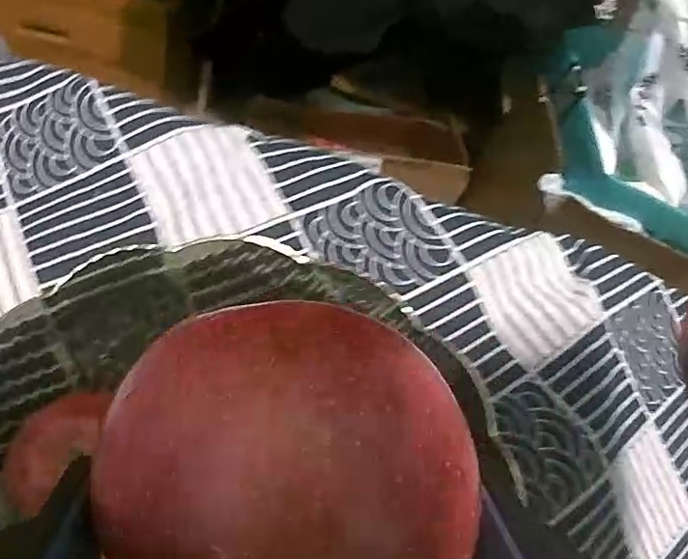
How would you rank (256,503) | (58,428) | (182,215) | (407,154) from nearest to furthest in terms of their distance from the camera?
1. (256,503)
2. (58,428)
3. (182,215)
4. (407,154)

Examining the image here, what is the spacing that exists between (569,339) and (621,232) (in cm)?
25.9

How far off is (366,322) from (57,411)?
15.8 centimetres

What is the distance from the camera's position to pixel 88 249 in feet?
0.950

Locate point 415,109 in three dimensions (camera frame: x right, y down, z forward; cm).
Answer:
(10.3, -23.6, 79.8)

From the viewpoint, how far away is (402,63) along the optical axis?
0.798m

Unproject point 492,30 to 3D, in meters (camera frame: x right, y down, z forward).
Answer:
(0.163, -0.266, 0.583)

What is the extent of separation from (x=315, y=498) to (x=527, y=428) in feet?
0.818

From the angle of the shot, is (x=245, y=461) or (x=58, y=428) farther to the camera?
(x=58, y=428)

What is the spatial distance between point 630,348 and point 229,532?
344mm

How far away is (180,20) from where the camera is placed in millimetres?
698

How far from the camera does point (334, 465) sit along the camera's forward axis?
7.6 cm

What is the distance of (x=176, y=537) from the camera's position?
7.2 cm

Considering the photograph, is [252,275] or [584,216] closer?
[252,275]

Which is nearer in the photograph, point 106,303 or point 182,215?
point 106,303

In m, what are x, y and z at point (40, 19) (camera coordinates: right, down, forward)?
(-0.412, -0.371, 0.691)

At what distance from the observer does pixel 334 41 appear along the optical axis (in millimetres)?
521

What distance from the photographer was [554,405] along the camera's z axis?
304mm

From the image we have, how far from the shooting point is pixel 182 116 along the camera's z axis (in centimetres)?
33.5

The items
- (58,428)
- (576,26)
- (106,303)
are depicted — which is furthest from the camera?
(576,26)

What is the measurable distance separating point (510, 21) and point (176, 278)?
0.465 m

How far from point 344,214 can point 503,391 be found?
135 mm

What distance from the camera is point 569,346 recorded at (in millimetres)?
328
